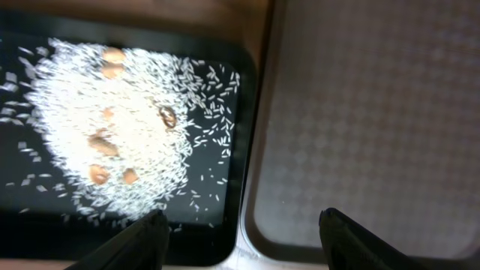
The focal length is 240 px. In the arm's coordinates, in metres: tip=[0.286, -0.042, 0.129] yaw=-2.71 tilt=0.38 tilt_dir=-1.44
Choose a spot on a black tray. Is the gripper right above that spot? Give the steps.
Black tray: pixel (42, 239)
Where the gripper would land: (223, 156)
Offset right in the image ≈ -0.155 m
Offset up in the image ≈ -0.069 m
Image right, in the arm's axes = (cos(yaw), sin(yaw)) = (cos(-2.71), sin(-2.71)) = (-0.908, -0.418)
Image up, in the arm's axes = (-sin(yaw), cos(yaw)) = (0.418, -0.908)
Move = offset right × image right + offset up × image up = -0.155 × (-0.908, -0.418) + (-0.069) × (0.418, -0.908) = (0.112, 0.127) m
Goal = tip + move = (0.286, -0.042) + (0.112, 0.127) = (0.398, 0.085) m
Distance to move = √(0.112² + 0.127²) = 0.169 m
Lined up (within 0.02 m)? 0.169 ≥ 0.02, so no
